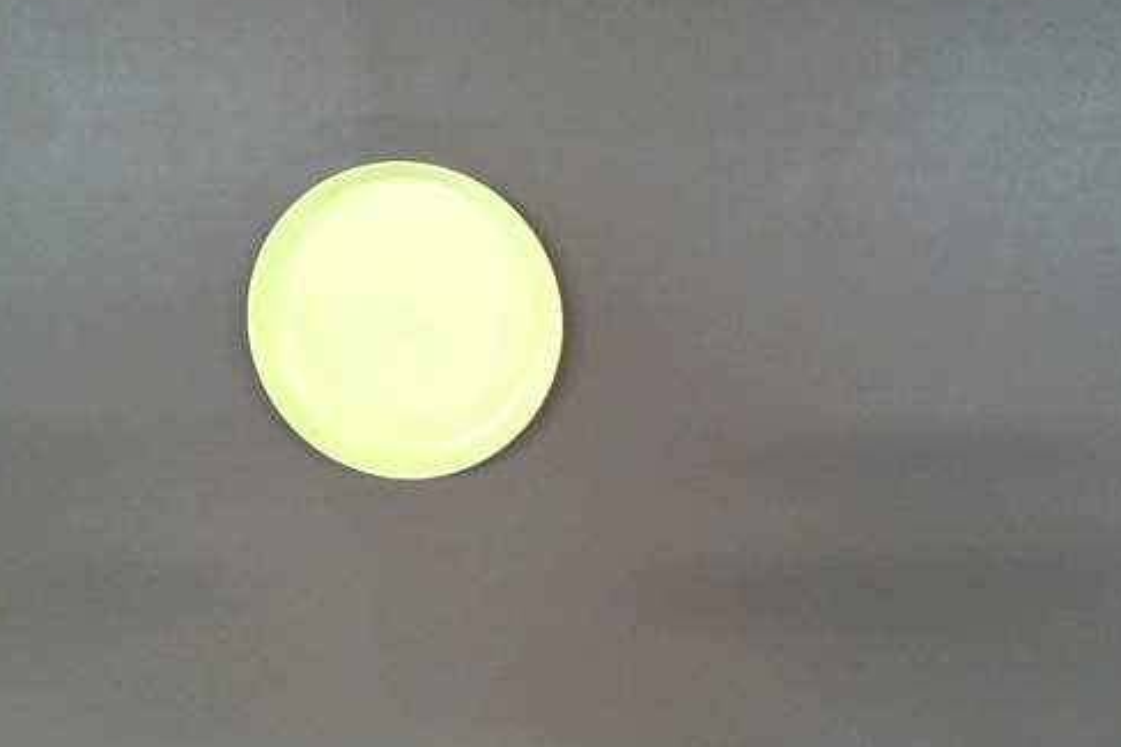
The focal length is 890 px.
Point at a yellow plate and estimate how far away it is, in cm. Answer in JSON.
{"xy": [405, 304], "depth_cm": 53.0}
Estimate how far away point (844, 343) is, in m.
0.537
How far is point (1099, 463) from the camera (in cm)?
55.3
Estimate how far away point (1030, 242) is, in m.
0.521
